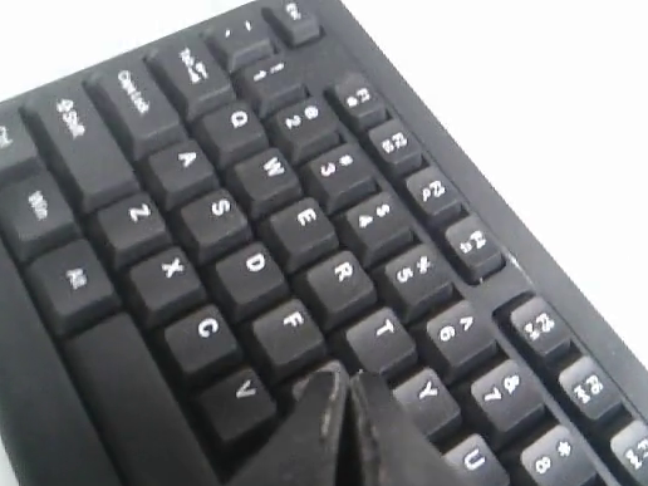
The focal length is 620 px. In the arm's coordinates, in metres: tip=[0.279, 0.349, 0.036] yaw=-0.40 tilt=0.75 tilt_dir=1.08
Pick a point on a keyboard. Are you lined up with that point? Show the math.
Keyboard: at (229, 212)
Where the gripper would land if it went straight down: (333, 463)
Error right in the image ≈ -0.029 m
Error up in the image ≈ 0.064 m
Image right, in the arm's axes = (cos(yaw), sin(yaw)) = (cos(-0.40), sin(-0.40)) = (0.921, -0.389)
Image up, in the arm's axes = (-sin(yaw), cos(yaw)) = (0.389, 0.921)
Move = error right × image right + error up × image up = -0.029 × (0.921, -0.389) + 0.064 × (0.389, 0.921) = (-0.002, 0.070) m
Goal = tip + move = (0.279, 0.349) + (-0.002, 0.070) = (0.277, 0.419) m
Length of the move = √((-0.002)² + 0.070²) = 0.070 m
Lined up (within 0.02 m)? 0.070 ≥ 0.02, so no
